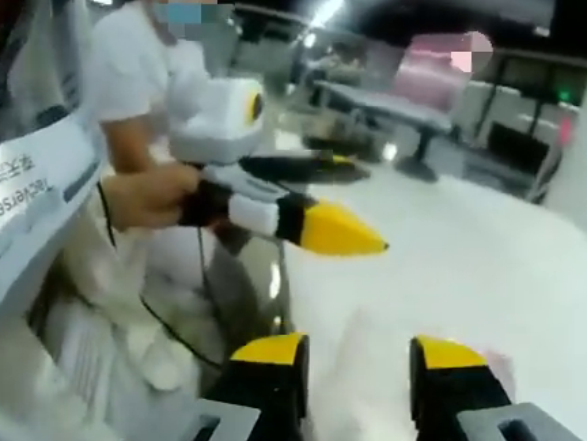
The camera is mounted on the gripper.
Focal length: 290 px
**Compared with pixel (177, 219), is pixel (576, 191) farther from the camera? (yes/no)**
Yes

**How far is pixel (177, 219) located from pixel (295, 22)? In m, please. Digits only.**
4.35

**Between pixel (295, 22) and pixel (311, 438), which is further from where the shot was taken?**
pixel (295, 22)

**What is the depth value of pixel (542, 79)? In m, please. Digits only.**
2.35

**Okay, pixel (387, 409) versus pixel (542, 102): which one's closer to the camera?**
pixel (387, 409)

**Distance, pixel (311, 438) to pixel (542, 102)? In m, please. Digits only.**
4.20

